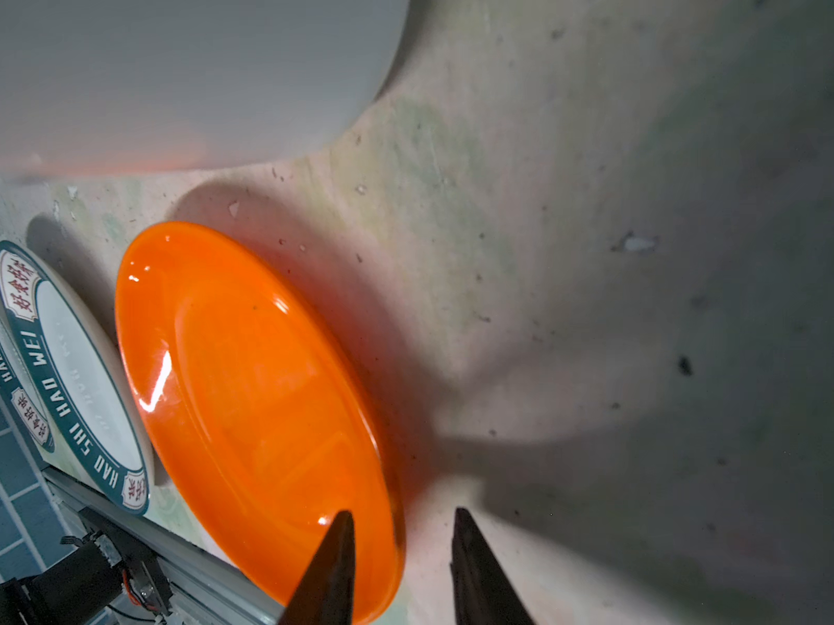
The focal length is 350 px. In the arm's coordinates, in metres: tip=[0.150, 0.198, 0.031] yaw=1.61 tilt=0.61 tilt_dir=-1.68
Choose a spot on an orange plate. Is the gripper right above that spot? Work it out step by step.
Orange plate: pixel (248, 394)
Where the gripper would land: (427, 481)
Error right in the picture ~ -0.074 m
Error up in the picture ~ 0.009 m
Picture right, in the arm's axes = (cos(yaw), sin(yaw)) = (cos(1.61), sin(1.61)) = (-0.039, 0.999)
Picture up, in the arm's axes = (-sin(yaw), cos(yaw)) = (-0.999, -0.039)
Move = error right * picture right + error up * picture up = -0.074 * (-0.039, 0.999) + 0.009 * (-0.999, -0.039) = (-0.006, -0.074) m
New position = tip + move = (0.150, 0.198) + (-0.006, -0.074) = (0.144, 0.124) m
Distance to move = sqrt((-0.006)**2 + (-0.074)**2) = 0.074 m
Lined up (within 0.02 m)? 0.074 >= 0.02, so no
